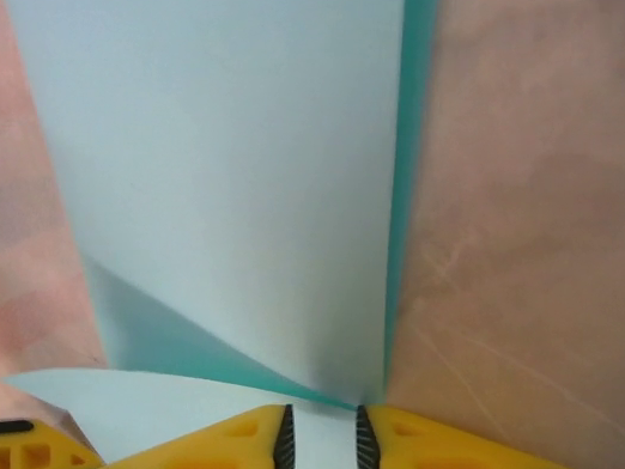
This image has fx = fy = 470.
Question: Could you figure out which of the point at [187, 265] and the point at [558, 309] is farther away?
Answer: The point at [187, 265]

Question: For my depth test, please say which of the point at [62, 298] and the point at [156, 16] is the farther object.
Answer: The point at [62, 298]

Question: What's the distance to the point at [382, 183] from the camera position? In m, please.
Answer: 0.071 m

Question: I need to know if the point at [380, 402] is closer than 0.05 m to the camera.
Answer: No

Question: Estimate the distance between the camera and the point at [224, 182]. In m, please.
Answer: 0.091 m

